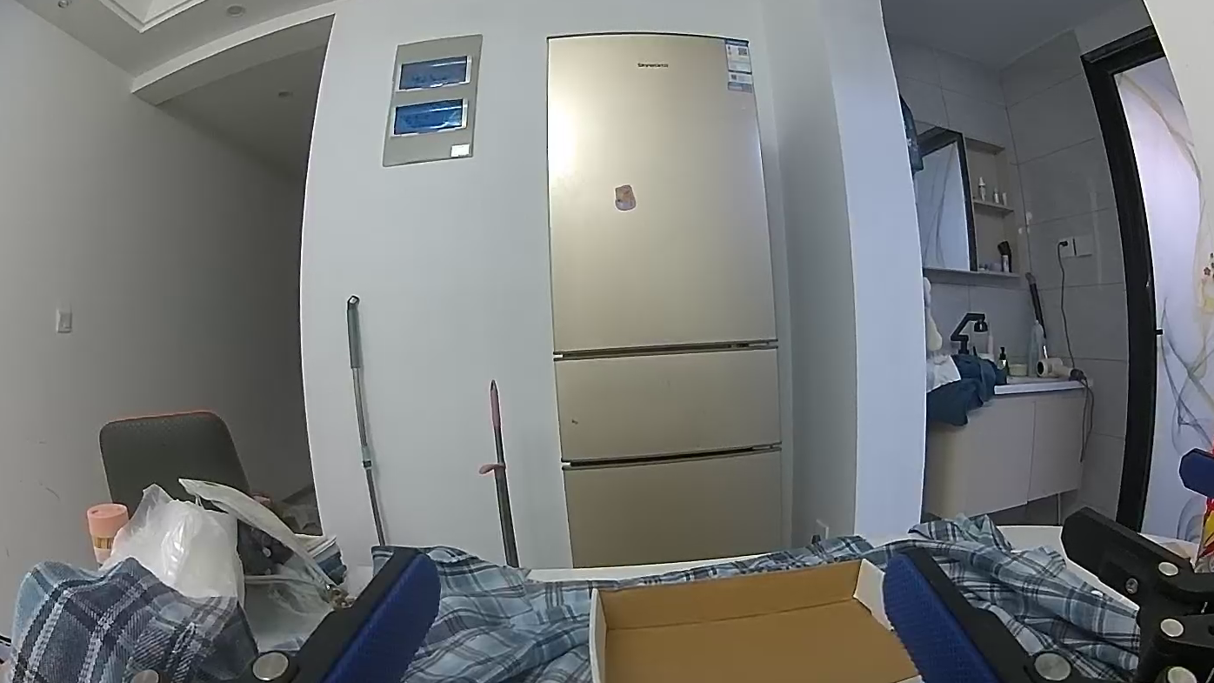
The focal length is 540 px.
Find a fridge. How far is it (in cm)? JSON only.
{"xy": [665, 352], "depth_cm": 121.4}
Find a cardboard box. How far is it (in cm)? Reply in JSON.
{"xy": [695, 666], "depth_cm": 35.6}
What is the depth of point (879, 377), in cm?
138.1
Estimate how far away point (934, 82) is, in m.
1.793
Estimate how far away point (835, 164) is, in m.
1.374
